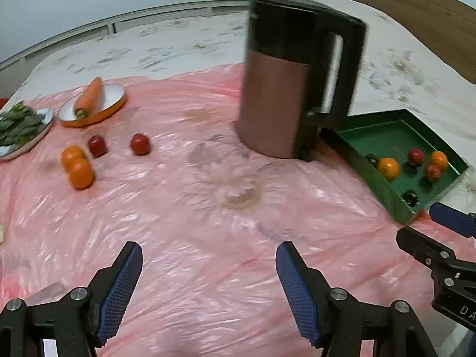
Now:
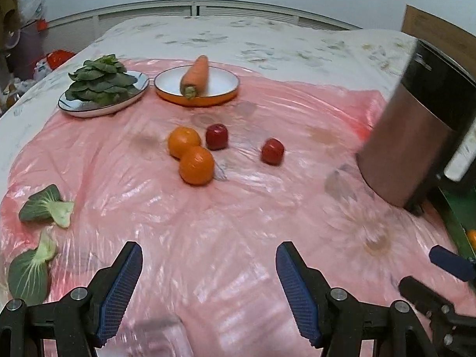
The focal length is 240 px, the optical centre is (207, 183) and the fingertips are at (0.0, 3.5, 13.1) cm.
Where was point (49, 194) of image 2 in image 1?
out of view
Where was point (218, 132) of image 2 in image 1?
[95, 142]
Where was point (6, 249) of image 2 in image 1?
out of view
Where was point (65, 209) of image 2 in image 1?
[0, 230]
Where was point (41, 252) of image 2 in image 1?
out of view
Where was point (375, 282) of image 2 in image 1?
[236, 234]
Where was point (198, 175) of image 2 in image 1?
[80, 180]
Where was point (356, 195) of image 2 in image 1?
[222, 159]
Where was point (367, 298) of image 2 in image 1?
[225, 252]
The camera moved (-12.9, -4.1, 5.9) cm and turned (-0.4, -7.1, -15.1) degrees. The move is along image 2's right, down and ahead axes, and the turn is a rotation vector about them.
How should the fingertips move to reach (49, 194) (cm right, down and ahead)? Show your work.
Match in image 1: out of view, so can't triangulate
Estimated depth ≈ 24.0 cm
Right of the camera ≈ -18.7 cm
Down from the camera ≈ 1.3 cm
Offset = (right, down, depth) - fingertips = (-18.7, 1.3, 24.0) - (0.0, 3.5, 13.1) = (-18.7, -2.2, 10.9) cm
Would the fingertips close on that exact spot? no
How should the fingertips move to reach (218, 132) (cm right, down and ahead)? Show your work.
Match in image 1: (95, 142)
Lens distortion: too large to triangulate
Estimated depth ≈ 31.6 cm
Right of the camera = (x - centre x) × depth / focal length = (218 - 207) × 31.6 / 240 = 1.4 cm
Down from the camera = (y - centre y) × depth / focal length = (132 - 183) × 31.6 / 240 = -6.7 cm
Offset = (right, down, depth) - fingertips = (1.4, -6.7, 31.6) - (0.0, 3.5, 13.1) = (1.4, -10.2, 18.5) cm
Would the fingertips close on that exact spot? no
